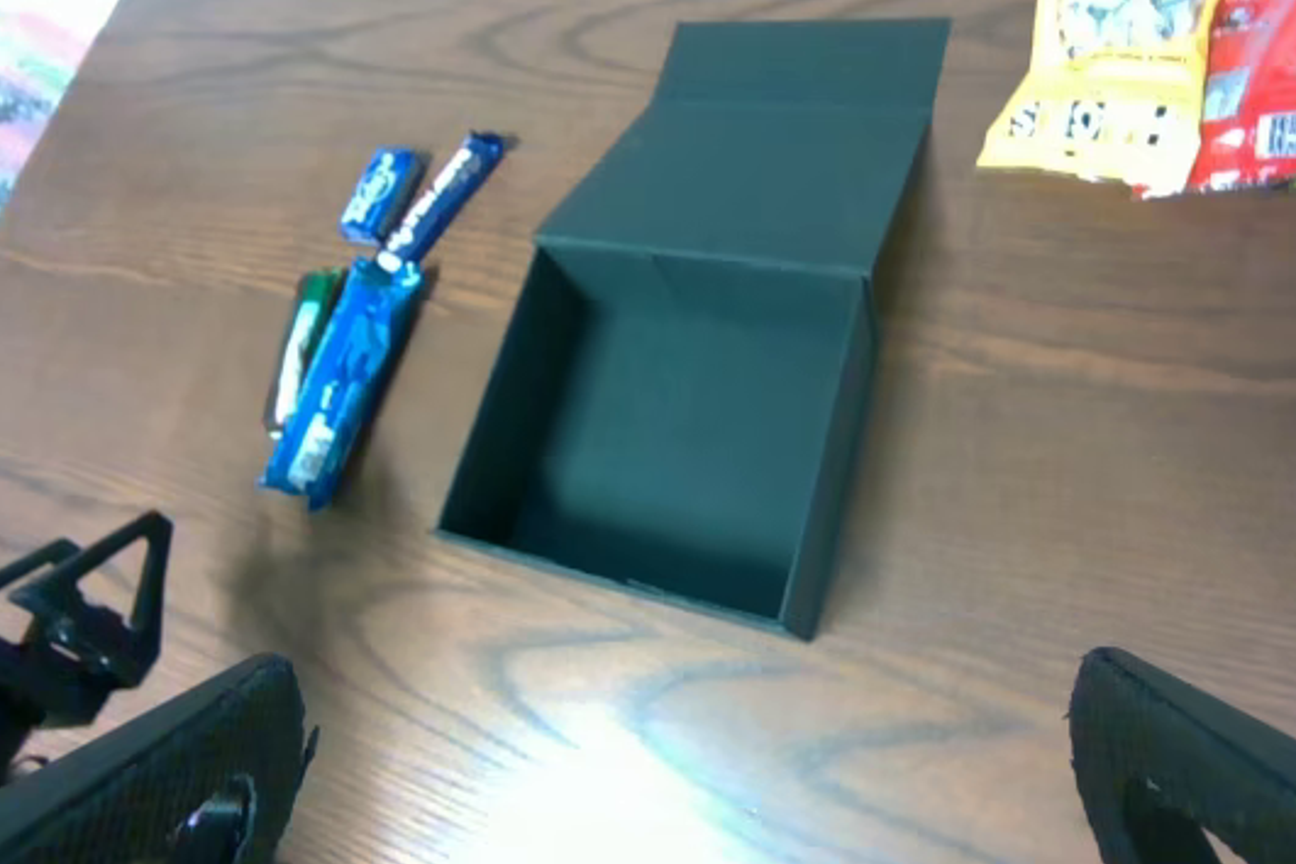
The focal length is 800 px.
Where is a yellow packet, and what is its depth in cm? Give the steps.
Pixel: (1099, 120)
Endpoints: (1031, 66), (1202, 94)
Span in the image = sqrt((1202 - 1031)^2 + (94 - 66)^2) = 173 px
Actual span: about 9.4 cm
Depth = focal length * actual span / span in the image = 800 * 9.4 / 173 = 43.5 cm
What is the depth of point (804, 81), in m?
0.547
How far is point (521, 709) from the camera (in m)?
0.459
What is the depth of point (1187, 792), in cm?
7.1
